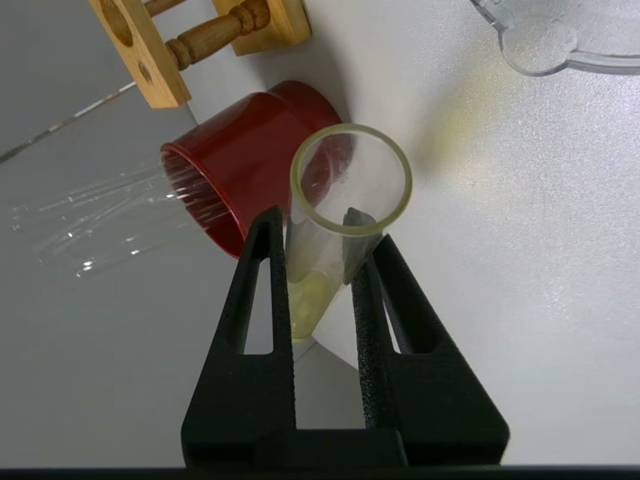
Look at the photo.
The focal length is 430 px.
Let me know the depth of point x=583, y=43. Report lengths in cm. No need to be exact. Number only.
14

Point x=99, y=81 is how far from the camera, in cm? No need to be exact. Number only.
35

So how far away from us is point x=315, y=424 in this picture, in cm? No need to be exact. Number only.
67

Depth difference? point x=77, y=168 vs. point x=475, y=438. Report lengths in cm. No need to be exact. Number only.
29

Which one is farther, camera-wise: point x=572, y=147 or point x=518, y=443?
point x=518, y=443

